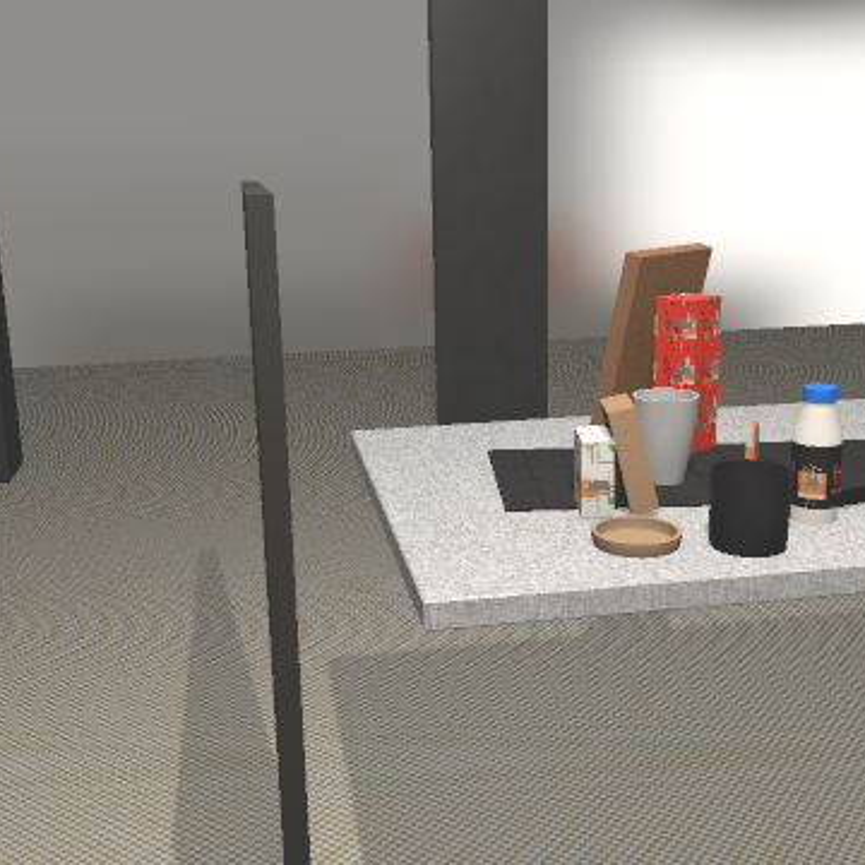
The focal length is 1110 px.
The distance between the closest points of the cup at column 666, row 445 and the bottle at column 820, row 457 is 4.5 inches.
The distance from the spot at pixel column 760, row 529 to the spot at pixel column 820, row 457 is 4.8 inches.
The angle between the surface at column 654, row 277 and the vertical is 13°.
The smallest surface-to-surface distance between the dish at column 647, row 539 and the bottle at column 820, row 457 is 5.0 inches.
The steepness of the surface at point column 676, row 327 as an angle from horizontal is 90°.
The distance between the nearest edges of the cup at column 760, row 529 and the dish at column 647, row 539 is 1.0 inches.
